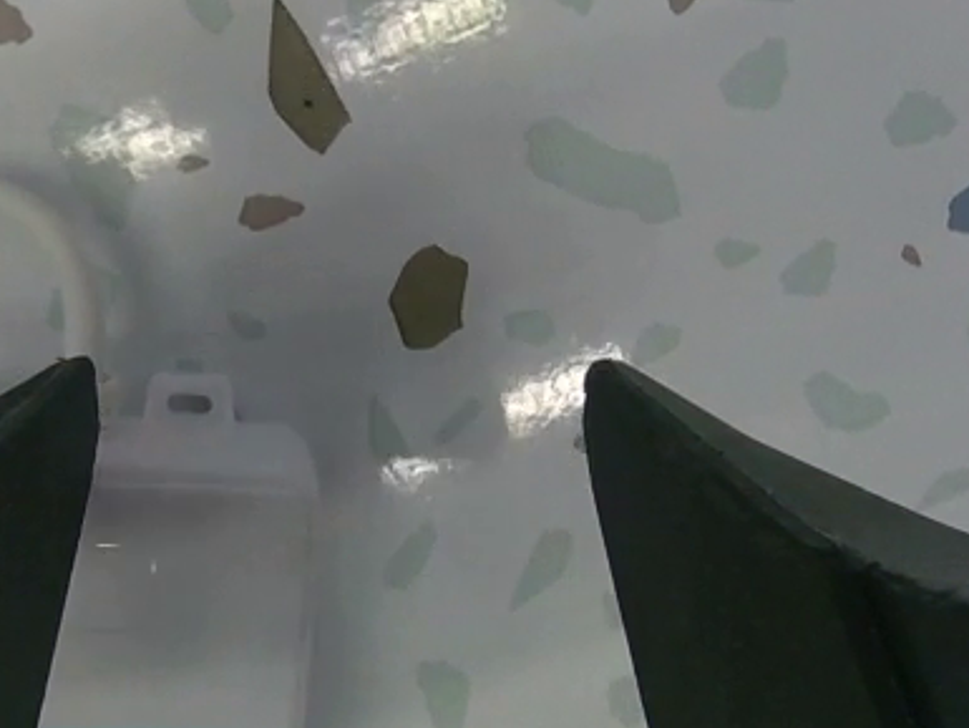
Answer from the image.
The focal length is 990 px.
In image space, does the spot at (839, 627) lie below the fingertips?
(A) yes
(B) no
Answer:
(A) yes
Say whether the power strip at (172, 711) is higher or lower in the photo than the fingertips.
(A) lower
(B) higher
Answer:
(A) lower
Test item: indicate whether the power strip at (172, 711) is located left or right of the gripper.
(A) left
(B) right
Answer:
(A) left
